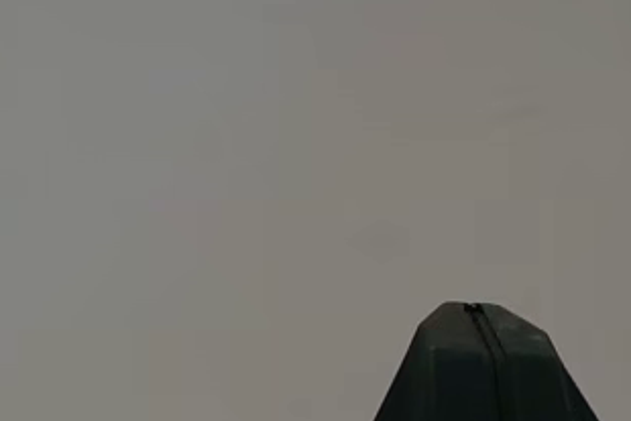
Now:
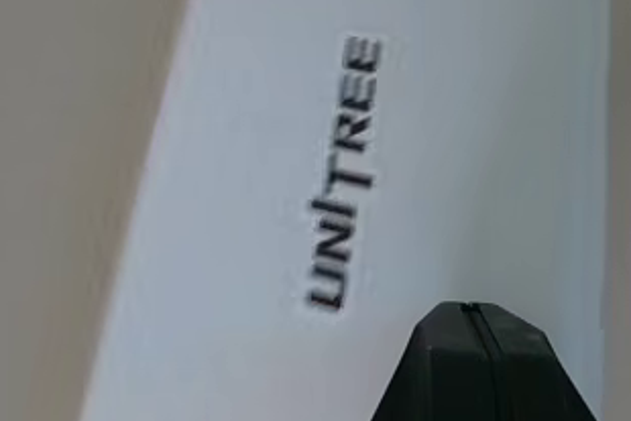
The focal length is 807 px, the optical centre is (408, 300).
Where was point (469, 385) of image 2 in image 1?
on the gripper
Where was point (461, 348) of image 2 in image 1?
on the gripper
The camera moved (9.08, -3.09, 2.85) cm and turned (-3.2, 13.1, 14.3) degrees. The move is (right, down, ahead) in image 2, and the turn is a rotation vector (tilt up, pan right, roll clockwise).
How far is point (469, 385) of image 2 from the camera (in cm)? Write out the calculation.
Match in image 1: it moves with the camera, so can't triangulate
Depth ~ 9.0 cm
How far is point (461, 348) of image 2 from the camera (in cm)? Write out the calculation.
Match in image 1: it moves with the camera, so can't triangulate
Depth ~ 9.6 cm
